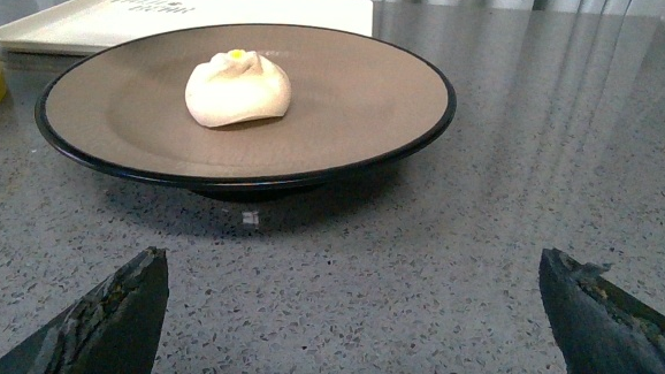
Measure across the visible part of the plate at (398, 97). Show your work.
Real size ≈ 20.0 cm
Opposite edges: (35, 112), (455, 112)
Apparent size = 455 - 35 = 420 px
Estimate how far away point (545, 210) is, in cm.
24.5
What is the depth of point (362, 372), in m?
0.16
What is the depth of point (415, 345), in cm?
16.8
